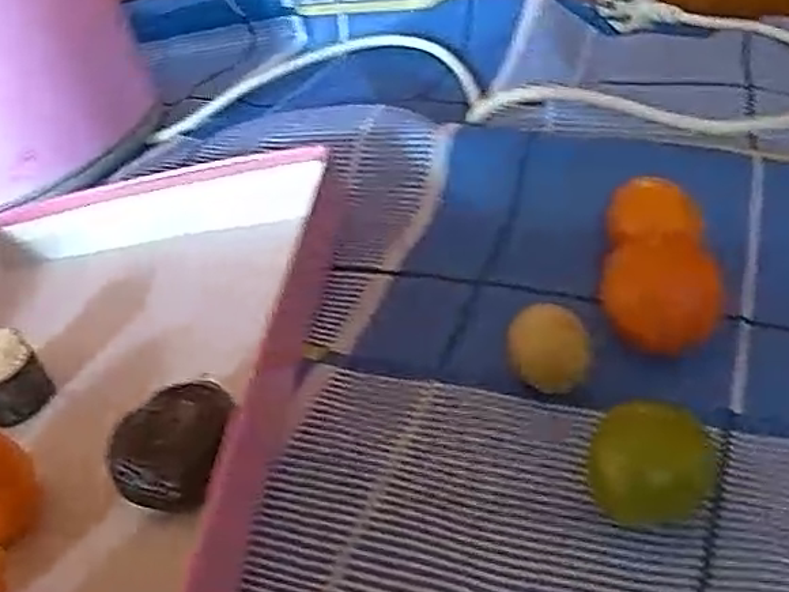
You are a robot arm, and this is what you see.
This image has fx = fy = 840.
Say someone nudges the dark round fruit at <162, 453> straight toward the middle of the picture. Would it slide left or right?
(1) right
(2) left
1
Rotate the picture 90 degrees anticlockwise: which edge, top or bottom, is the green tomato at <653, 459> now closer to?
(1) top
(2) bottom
1
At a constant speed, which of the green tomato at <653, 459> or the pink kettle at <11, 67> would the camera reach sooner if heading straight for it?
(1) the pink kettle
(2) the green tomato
2
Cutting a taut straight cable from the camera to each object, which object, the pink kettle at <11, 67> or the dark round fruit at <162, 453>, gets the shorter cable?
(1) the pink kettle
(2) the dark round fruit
2
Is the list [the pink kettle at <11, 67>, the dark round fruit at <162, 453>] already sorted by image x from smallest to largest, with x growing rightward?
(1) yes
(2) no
1
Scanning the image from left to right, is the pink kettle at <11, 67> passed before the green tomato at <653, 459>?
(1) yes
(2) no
1
